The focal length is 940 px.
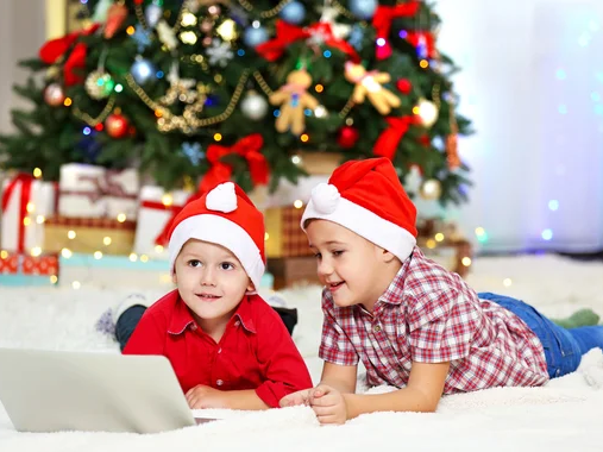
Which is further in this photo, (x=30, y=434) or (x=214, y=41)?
(x=214, y=41)

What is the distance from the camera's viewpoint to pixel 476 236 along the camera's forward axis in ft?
17.1

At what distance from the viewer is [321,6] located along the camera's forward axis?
3.59 meters

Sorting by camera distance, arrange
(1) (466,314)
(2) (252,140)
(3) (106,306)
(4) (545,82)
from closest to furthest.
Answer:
(1) (466,314) → (3) (106,306) → (2) (252,140) → (4) (545,82)

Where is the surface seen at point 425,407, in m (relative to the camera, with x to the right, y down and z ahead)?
(0.20, 0.30, 1.53)

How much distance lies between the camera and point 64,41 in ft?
12.8

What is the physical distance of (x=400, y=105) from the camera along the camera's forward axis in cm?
356

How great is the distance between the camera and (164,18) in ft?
12.0

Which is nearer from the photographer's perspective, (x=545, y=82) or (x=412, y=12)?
(x=412, y=12)

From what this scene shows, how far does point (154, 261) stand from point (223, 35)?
898 mm

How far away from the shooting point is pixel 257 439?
131 centimetres

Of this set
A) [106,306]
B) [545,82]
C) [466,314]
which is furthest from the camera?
[545,82]

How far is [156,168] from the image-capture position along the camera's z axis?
3510 millimetres

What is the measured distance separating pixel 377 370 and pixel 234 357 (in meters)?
0.27

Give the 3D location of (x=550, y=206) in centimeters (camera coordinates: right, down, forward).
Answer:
(141, -11, 529)

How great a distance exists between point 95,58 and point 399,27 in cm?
122

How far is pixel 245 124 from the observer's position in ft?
11.4

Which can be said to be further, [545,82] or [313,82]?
[545,82]

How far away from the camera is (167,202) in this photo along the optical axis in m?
3.58

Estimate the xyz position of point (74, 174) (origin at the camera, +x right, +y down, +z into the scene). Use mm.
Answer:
(-890, -203, 3689)

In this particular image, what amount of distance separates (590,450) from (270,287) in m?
2.25

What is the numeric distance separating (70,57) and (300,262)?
48.8 inches

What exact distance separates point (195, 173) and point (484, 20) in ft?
7.62
